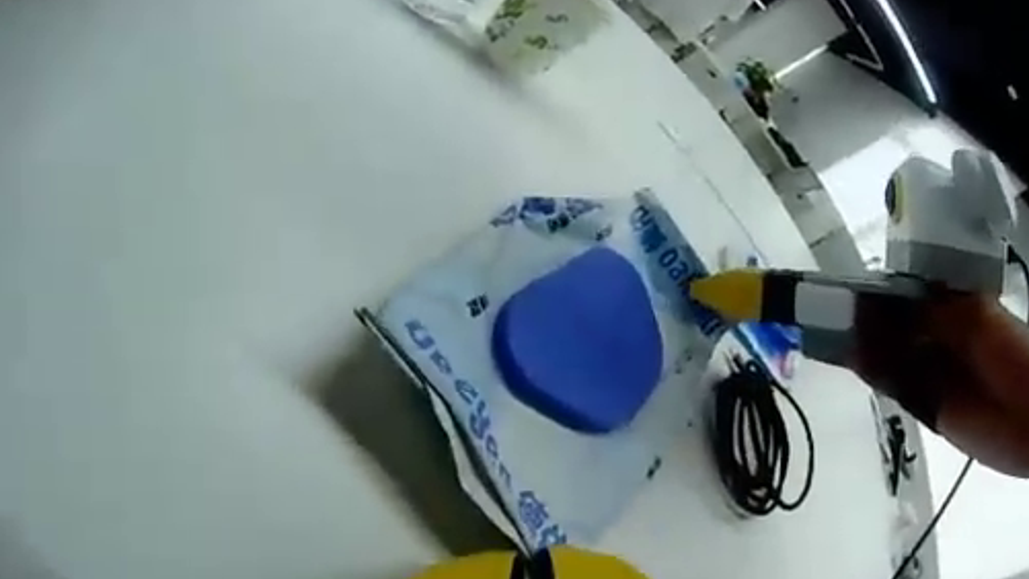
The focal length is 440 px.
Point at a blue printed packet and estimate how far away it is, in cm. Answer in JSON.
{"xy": [561, 483], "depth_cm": 14.7}
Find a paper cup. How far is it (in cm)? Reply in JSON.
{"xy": [551, 9], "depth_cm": 19.9}
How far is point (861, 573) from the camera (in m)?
0.475
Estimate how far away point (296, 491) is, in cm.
10.1
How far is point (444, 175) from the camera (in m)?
0.179
